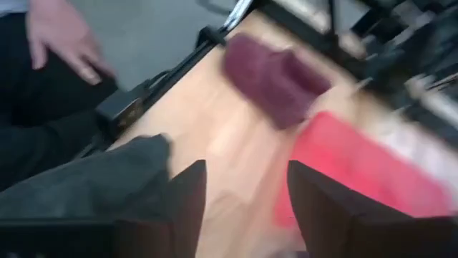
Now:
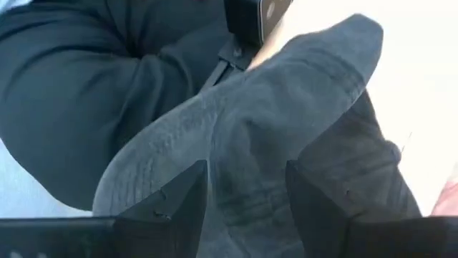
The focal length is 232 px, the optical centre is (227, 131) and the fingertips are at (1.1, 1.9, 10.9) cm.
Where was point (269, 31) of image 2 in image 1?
[123, 131]
